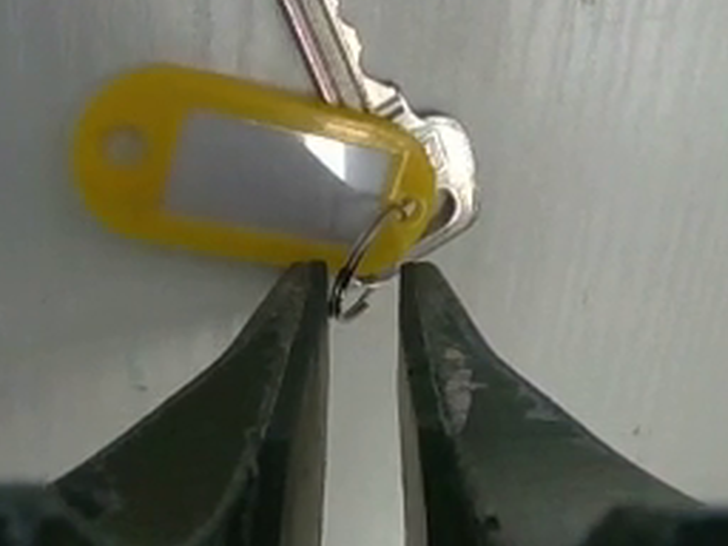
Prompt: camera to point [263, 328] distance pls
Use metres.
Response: 0.116 metres.

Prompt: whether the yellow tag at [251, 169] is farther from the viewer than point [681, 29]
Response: No.

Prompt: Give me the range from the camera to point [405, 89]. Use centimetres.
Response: 14.7 centimetres.

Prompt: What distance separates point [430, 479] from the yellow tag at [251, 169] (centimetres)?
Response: 6.6 centimetres.

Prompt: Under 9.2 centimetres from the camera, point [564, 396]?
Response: No.

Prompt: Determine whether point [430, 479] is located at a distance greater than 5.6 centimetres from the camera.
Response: Yes.

